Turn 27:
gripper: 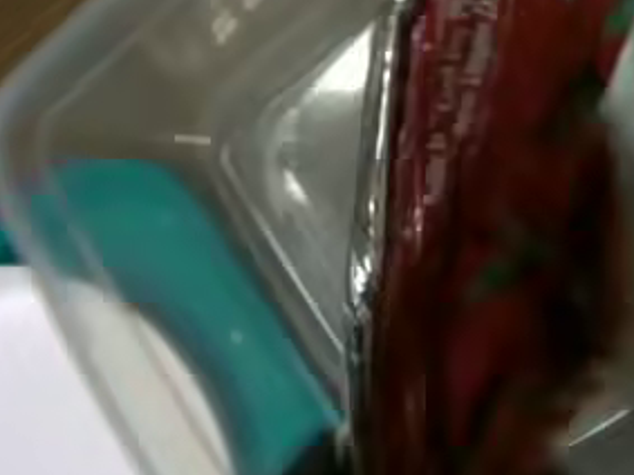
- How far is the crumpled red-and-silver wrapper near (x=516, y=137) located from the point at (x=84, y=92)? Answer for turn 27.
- Roughly 5.6 in.
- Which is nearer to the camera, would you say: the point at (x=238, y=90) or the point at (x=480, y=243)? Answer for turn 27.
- The point at (x=480, y=243).
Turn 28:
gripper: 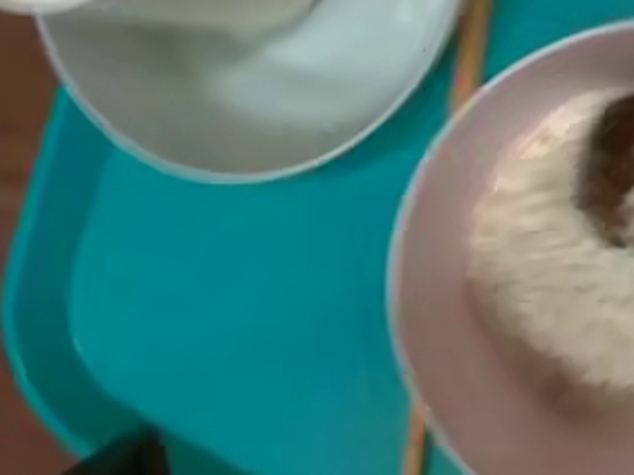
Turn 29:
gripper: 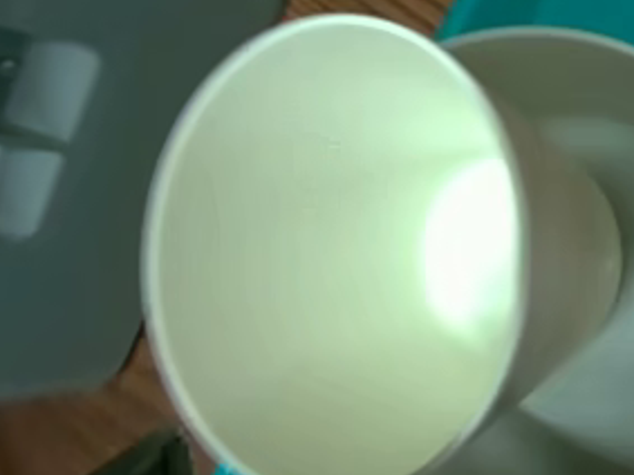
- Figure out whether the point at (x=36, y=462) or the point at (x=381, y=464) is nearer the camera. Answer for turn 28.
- The point at (x=381, y=464).
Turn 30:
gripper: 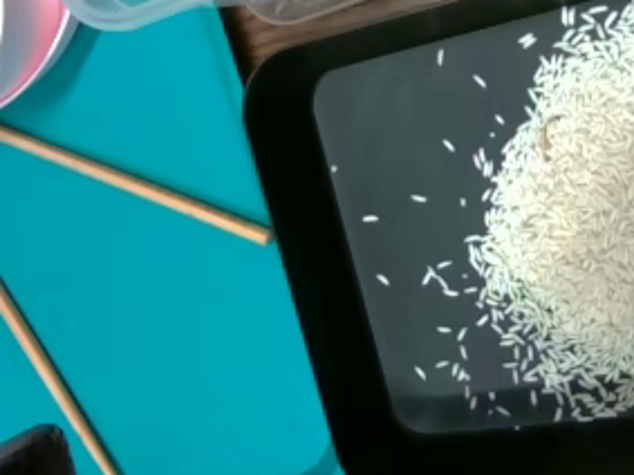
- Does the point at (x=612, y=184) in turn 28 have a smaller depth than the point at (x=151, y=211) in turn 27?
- Yes.
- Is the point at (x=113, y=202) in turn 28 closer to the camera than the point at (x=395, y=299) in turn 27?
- No.
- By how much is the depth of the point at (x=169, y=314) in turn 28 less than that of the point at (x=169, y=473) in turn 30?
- 5.4 in.
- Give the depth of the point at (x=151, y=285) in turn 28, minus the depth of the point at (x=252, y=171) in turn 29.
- 4.7 in.
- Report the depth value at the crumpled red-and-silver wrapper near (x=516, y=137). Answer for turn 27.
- Roughly 3.2 in.
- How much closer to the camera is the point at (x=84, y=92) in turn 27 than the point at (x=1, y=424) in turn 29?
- 5.4 in.
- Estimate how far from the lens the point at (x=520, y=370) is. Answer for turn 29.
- Roughly 4.2 in.
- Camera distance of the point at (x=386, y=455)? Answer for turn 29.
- Roughly 4.7 in.
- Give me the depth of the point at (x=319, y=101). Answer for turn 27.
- Roughly 10.4 in.
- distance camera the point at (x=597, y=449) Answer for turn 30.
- Roughly 11.2 in.
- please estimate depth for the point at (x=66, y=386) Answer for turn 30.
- Roughly 16.0 in.
